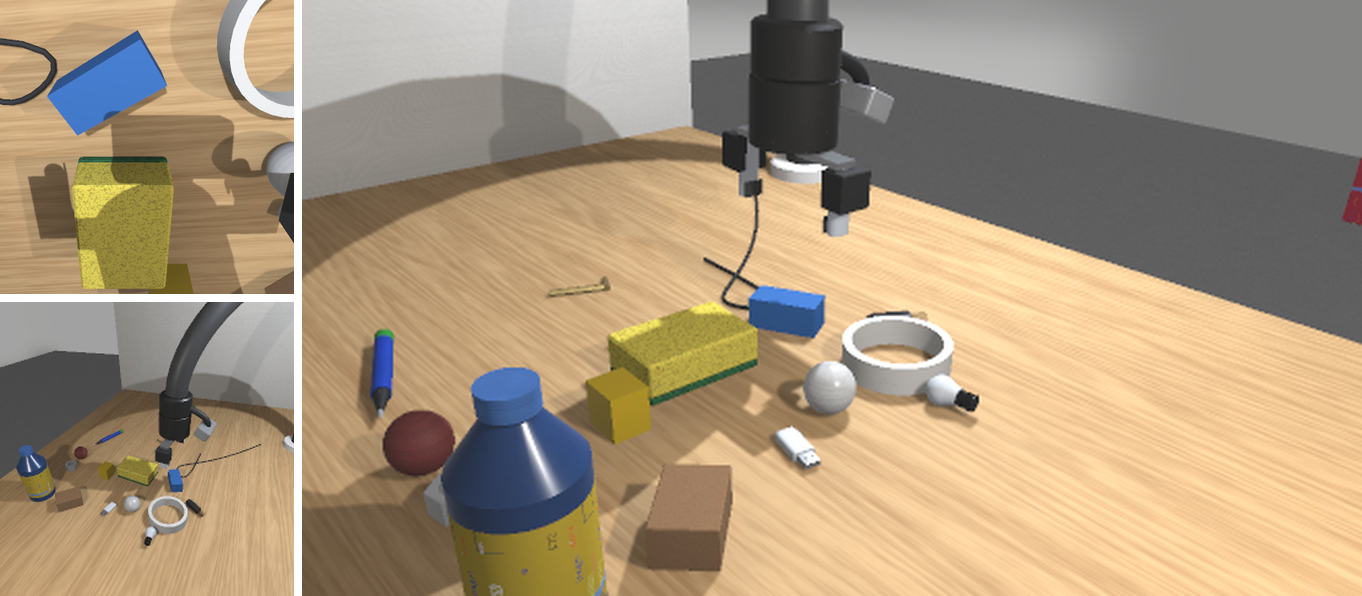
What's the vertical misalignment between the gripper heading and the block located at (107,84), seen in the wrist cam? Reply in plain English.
In the gripper's frame, the block located at (107,84) sits relative to its pointing line, up or down, at 1.0 centimetres up.
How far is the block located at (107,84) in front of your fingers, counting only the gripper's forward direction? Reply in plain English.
The remaining forward travel before the fingers are even with the block located at (107,84) is 8.3 centimetres.
